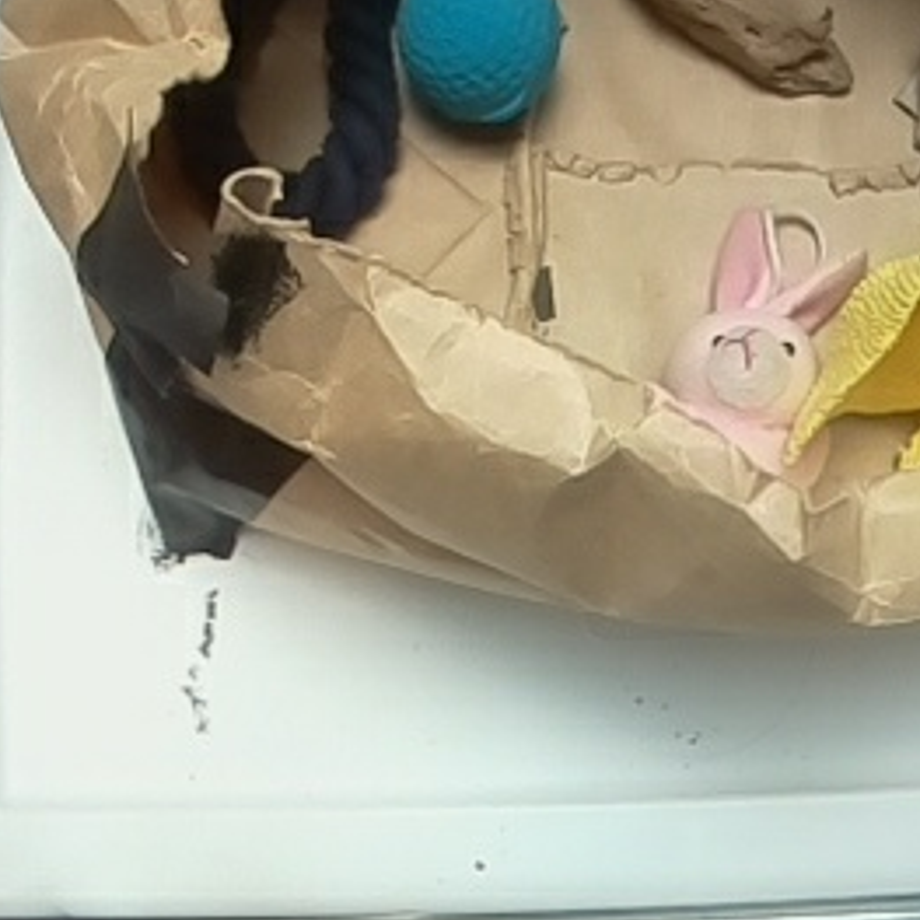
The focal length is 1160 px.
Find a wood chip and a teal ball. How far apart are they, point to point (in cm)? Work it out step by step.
Wood chip: at (736, 12), depth: about 29.2 cm
Teal ball: at (480, 26), depth: about 26.9 cm
Difference in the image plane: about 6.6 cm
Depth difference = 29.2 - 26.9 = 2.3 cm
Distance = sqrt(difference in the image plane^2 + depth difference^2) = sqrt(6.6^2 + 2.3^2) = 7.0 cm
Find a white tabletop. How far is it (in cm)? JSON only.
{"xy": [676, 722], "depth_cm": 29.4}
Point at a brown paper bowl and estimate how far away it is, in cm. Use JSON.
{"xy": [540, 466], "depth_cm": 18.2}
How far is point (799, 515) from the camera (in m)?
0.173
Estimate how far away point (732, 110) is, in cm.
30.7
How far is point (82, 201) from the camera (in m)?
0.189
